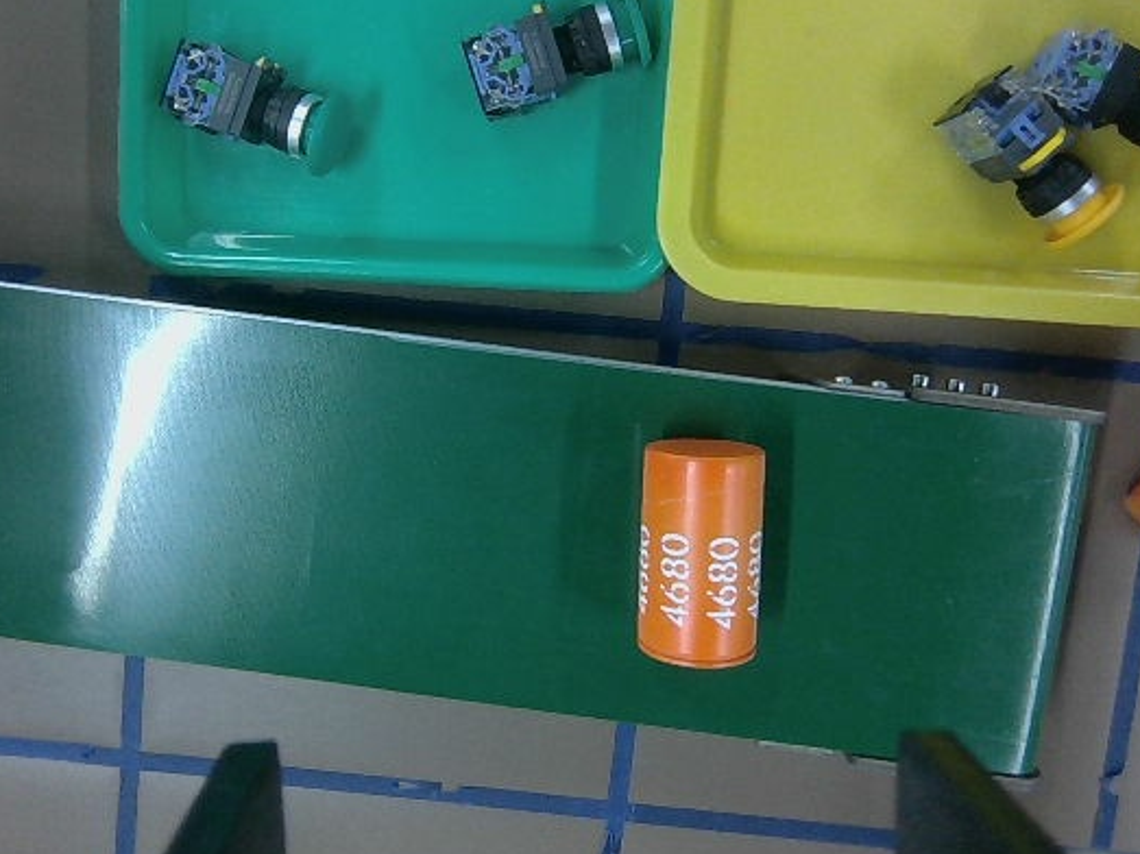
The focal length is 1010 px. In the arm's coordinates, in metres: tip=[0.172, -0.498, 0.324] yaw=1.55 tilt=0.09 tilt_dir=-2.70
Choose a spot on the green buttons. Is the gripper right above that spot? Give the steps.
Green buttons: pixel (245, 90)
Spot straight below the gripper: (564, 514)
Gap right in the image ≈ -0.134 m
Gap up in the image ≈ 0.184 m
Image right, in the arm's axes = (cos(yaw), sin(yaw)) = (cos(1.55), sin(1.55)) = (0.021, 1.000)
Image up, in the arm's axes = (-sin(yaw), cos(yaw)) = (-1.000, 0.021)
Move = gap right × image right + gap up × image up = -0.134 × (0.021, 1.000) + 0.184 × (-1.000, 0.021) = (-0.187, -0.130) m
Target = tip + move = (0.172, -0.498) + (-0.187, -0.130) = (-0.015, -0.628) m
Distance to move = √((-0.187)² + (-0.130)²) = 0.228 m
Lined up (within 0.02 m)? 0.228 ≥ 0.02, so no
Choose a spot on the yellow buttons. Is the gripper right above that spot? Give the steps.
Yellow buttons: pixel (1016, 142)
Spot straight below the gripper: (564, 514)
Gap right in the image ≈ 0.195 m
Gap up in the image ≈ 0.150 m
Image right, in the arm's axes = (cos(yaw), sin(yaw)) = (cos(1.55), sin(1.55)) = (0.021, 1.000)
Image up, in the arm's axes = (-sin(yaw), cos(yaw)) = (-1.000, 0.021)
Move = gap right × image right + gap up × image up = 0.195 × (0.021, 1.000) + 0.150 × (-1.000, 0.021) = (-0.146, 0.198) m
Target = tip + move = (0.172, -0.498) + (-0.146, 0.198) = (0.026, -0.300) m
Distance to move = √((-0.146)² + 0.198²) = 0.246 m
Lined up (within 0.02 m)? 0.246 ≥ 0.02, so no
